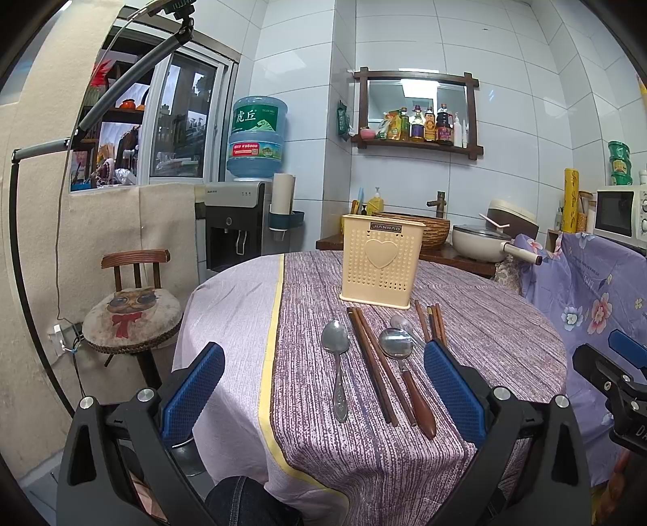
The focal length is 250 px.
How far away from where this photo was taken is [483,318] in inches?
15.47

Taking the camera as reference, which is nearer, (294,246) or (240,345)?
(240,345)

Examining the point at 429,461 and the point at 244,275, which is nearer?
the point at 429,461

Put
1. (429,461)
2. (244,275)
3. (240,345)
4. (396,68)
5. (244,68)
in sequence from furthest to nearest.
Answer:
1. (396,68)
2. (244,68)
3. (244,275)
4. (240,345)
5. (429,461)

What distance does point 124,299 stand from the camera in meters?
0.564

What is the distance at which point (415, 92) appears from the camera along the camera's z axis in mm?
1123

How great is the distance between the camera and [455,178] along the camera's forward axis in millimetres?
1190

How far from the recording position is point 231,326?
332mm

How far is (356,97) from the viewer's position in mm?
1255

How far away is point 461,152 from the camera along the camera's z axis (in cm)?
110.4

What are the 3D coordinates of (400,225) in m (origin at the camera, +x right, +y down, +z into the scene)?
(0.125, -0.076, 0.390)

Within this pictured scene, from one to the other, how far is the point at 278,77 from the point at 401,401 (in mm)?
1457

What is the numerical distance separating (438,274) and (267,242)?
68.1 centimetres

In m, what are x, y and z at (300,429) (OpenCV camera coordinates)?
(-0.020, 0.131, 0.175)

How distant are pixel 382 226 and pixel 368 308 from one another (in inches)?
5.60

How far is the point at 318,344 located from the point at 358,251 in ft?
0.609

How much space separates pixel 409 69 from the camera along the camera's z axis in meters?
1.086
